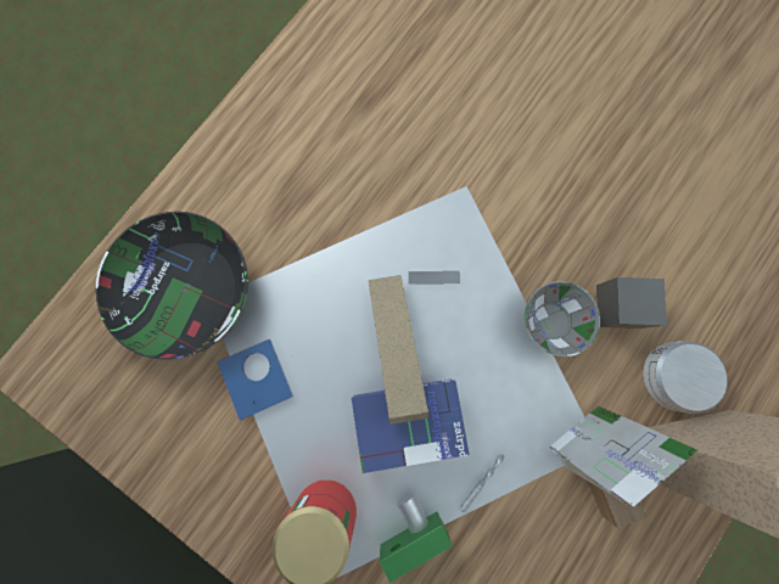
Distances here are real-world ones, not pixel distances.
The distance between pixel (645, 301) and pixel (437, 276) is 24.4 cm.
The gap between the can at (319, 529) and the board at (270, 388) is 10.3 cm.
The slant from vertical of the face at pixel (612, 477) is 12 deg.
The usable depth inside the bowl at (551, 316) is 3.8 cm.
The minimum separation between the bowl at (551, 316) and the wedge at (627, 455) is 8.0 cm.
